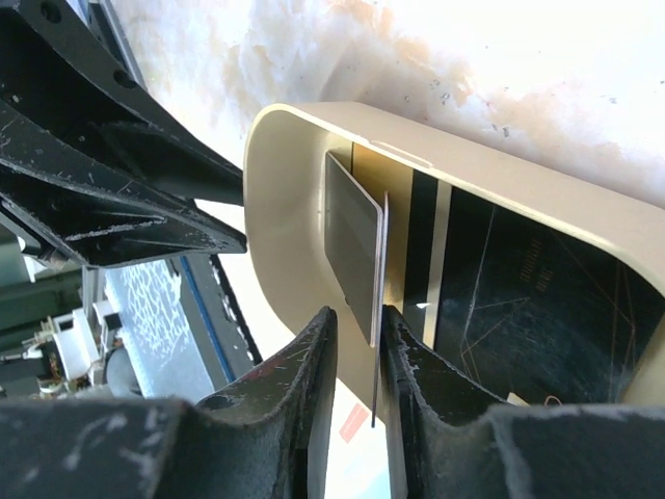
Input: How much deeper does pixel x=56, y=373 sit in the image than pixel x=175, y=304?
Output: 0.540 m
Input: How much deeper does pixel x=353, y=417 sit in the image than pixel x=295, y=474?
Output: 0.198 m
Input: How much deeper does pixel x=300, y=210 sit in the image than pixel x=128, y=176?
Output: 0.034 m
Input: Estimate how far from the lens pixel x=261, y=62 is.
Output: 0.257 m
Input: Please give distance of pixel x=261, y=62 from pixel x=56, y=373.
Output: 1.054 m
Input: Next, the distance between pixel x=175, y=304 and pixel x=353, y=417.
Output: 0.311 m
